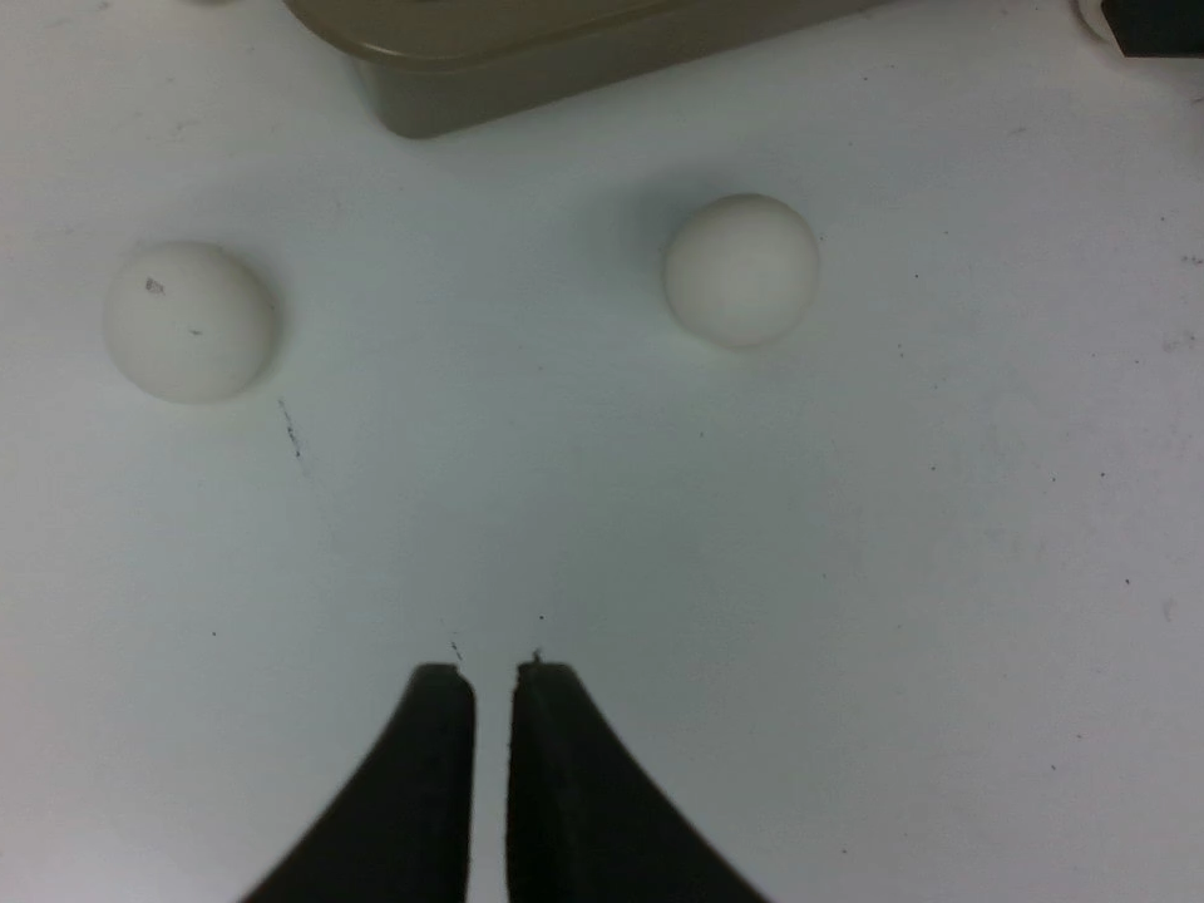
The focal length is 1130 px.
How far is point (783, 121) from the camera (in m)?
0.35
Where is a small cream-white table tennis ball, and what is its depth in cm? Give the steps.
Location: (191, 317)
Edge pixels: (103, 323), (275, 323)
Apparent size = 275 - 103 = 172 px
Real size ≈ 4.2 cm
Depth = focal length · real size / apparent size = 1130 · 4.2 / 172 = 27.6 cm
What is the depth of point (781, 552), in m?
0.31
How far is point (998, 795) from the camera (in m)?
0.30
